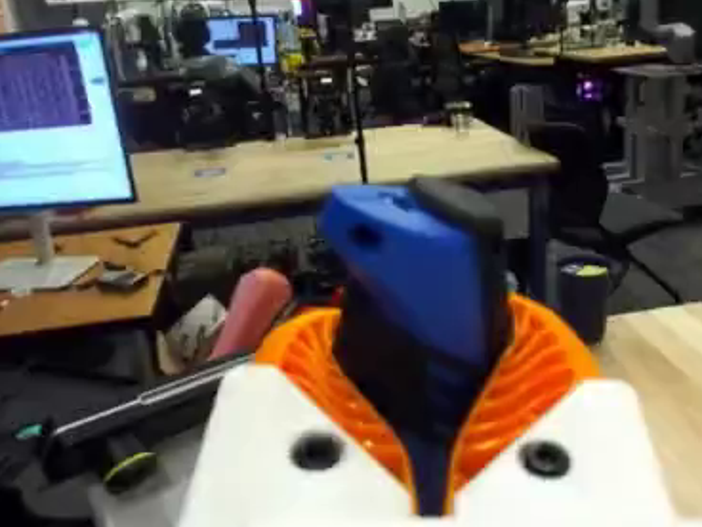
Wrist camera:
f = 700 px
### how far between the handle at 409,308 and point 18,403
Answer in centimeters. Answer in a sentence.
In the real scene, the handle at 409,308 and point 18,403 are separated by 90.5 cm, point to point.

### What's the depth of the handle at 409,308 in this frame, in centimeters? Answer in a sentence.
In this image, the depth of the handle at 409,308 is roughly 14.5 cm.

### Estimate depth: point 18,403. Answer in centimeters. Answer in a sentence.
Along the camera's viewing axis, point 18,403 is 92.5 cm out.

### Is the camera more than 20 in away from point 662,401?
Yep.

